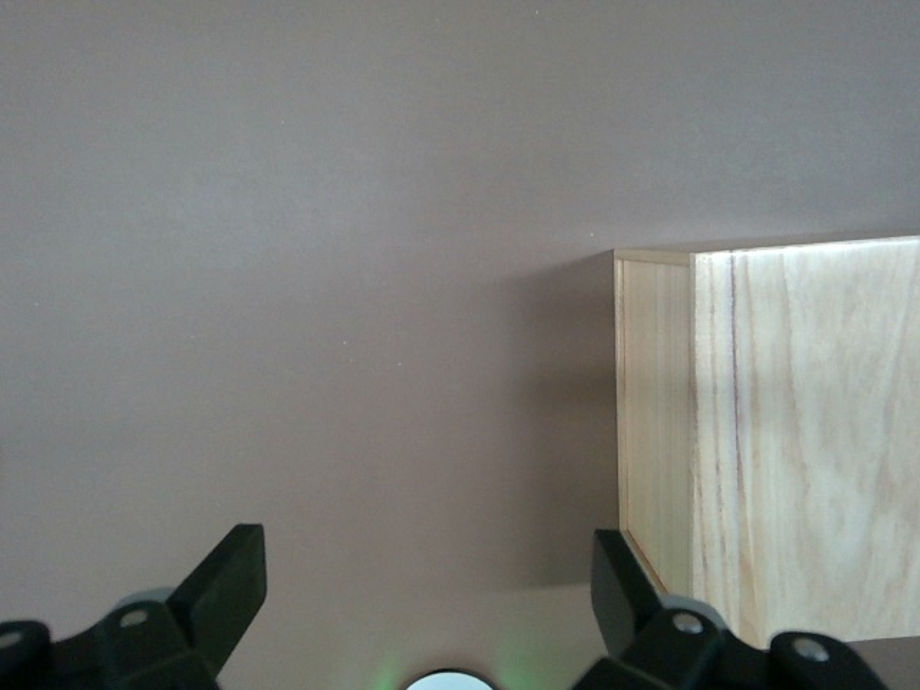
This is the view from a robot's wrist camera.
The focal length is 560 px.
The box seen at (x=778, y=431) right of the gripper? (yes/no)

yes

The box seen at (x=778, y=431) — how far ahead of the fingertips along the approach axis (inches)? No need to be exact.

Roughly 11 inches ahead of the tips.

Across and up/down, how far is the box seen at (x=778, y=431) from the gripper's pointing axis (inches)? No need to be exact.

Go 10 inches right and 1 inch down.

